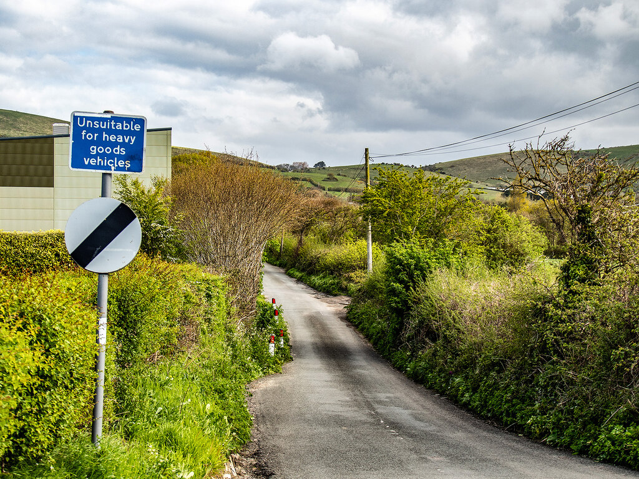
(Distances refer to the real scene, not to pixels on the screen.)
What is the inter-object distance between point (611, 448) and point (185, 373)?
6770 millimetres

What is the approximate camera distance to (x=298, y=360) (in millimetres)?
18500

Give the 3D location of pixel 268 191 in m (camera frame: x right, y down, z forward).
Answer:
(-1.66, -1.54, 17.12)

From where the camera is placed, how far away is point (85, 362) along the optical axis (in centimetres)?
449

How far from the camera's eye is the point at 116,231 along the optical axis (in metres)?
4.70

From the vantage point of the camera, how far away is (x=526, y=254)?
100ft

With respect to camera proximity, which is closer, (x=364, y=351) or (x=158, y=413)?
(x=158, y=413)

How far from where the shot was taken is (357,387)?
554 inches

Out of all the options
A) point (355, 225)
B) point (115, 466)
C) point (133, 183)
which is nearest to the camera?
point (115, 466)

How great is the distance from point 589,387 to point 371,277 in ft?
54.1

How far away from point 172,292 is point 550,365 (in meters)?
7.44

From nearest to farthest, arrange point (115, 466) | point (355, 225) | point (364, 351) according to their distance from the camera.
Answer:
point (115, 466) → point (364, 351) → point (355, 225)

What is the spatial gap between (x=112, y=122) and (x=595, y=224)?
375 inches

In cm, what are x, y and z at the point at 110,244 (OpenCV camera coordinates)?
(-184, 4, 467)

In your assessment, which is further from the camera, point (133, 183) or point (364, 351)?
point (364, 351)

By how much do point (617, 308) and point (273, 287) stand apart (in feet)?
105

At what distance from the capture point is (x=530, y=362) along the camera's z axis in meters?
10.9

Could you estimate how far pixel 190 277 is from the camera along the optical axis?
33.5ft

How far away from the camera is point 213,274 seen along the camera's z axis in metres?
13.6

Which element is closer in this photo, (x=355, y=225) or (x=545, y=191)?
(x=545, y=191)

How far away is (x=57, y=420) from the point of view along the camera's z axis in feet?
14.1

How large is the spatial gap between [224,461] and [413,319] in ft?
40.3

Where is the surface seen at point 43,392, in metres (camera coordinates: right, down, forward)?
(-2.10, 1.16, 4.04)
